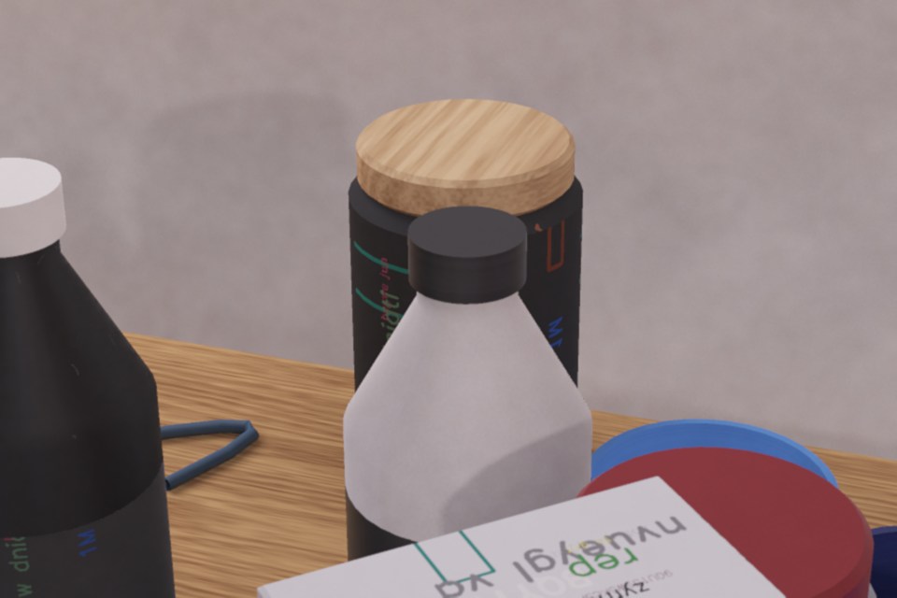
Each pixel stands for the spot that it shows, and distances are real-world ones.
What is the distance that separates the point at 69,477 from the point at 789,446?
1.006 feet

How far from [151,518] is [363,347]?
0.616 feet

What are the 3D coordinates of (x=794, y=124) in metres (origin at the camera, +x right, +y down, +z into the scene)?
(0.158, -0.080, 0.888)

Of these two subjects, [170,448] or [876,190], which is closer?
[170,448]

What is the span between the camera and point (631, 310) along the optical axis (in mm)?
959

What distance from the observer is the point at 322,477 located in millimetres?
721

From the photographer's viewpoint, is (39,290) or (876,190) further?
(876,190)

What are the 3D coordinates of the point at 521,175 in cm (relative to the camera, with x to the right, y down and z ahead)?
(2.4, -4.1, 63.7)

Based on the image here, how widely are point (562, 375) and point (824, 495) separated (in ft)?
0.30

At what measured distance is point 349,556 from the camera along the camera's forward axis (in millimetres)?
524

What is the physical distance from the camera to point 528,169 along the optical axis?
2.098ft

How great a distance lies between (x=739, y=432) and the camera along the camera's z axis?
0.70 m

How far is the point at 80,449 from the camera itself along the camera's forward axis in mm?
474

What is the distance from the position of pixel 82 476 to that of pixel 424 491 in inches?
3.33

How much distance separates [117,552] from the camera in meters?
0.49

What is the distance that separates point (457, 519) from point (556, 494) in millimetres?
27

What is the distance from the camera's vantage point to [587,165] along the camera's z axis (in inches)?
36.67

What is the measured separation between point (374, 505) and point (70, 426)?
8.1 cm

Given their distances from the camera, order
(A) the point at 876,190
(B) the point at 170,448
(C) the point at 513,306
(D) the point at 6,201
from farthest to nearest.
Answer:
(A) the point at 876,190 → (B) the point at 170,448 → (C) the point at 513,306 → (D) the point at 6,201

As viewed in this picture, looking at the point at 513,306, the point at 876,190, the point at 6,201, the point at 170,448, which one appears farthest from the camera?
the point at 876,190

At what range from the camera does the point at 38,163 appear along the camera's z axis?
1.575 feet

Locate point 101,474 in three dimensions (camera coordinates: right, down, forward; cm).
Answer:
(-8.6, 4.3, 48.0)

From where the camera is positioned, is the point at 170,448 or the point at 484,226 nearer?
the point at 484,226
